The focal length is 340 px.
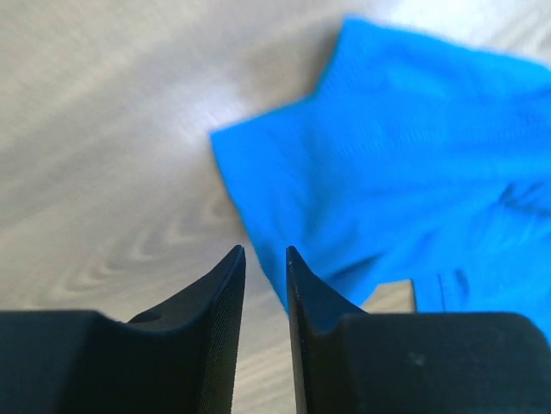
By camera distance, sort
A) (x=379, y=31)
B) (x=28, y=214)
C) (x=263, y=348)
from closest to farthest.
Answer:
(x=379, y=31)
(x=28, y=214)
(x=263, y=348)

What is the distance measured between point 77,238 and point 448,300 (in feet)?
0.690

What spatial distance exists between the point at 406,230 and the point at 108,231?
0.158m

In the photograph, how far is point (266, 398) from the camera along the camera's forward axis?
21.6cm

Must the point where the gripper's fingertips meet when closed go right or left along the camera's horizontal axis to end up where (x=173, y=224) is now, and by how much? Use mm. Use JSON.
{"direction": "left", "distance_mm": 49}

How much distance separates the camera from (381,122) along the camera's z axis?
16.1 cm

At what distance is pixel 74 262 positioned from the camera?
0.181 m

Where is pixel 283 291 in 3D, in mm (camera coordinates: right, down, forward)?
(3, 44, 187)

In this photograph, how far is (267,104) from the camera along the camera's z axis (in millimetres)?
159

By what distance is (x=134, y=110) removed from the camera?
0.518 feet

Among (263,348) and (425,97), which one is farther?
(263,348)

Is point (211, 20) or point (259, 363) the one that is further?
point (259, 363)

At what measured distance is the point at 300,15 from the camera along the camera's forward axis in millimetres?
148

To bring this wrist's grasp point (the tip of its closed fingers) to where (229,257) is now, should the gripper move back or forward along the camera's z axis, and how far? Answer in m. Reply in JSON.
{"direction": "back", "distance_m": 0.021}

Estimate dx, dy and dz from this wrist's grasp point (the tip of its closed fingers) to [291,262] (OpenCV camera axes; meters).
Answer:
(0.011, 0.002, -0.028)

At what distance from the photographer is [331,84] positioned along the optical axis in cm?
15.4

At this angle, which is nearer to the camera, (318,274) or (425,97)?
(425,97)

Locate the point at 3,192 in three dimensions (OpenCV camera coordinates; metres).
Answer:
(-0.138, -0.010, 0.168)

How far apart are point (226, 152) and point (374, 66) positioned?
79 mm

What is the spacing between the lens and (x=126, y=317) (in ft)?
0.635

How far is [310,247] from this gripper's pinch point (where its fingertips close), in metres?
0.038

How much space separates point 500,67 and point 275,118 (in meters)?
0.107

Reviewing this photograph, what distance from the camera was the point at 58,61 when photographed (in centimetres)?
15.0

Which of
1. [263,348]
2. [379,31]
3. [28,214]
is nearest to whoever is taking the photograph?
[379,31]

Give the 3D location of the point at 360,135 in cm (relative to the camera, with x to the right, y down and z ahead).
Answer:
(3.9, -3.6, 16.1)

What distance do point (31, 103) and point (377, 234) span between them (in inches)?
7.11

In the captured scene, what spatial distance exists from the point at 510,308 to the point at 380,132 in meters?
0.138
